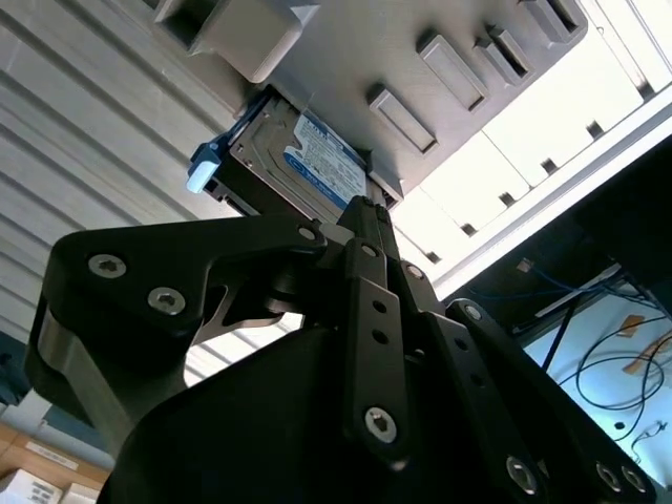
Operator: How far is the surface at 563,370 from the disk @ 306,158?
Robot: 1490 mm
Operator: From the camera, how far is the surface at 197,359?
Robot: 448 mm
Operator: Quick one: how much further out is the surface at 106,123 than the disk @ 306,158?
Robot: 95 mm
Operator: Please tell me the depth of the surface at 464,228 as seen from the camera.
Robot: 360 mm
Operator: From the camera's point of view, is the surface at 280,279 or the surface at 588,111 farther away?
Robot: the surface at 588,111
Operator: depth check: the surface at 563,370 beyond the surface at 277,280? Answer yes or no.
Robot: yes
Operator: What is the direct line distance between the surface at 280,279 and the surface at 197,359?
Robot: 379 mm
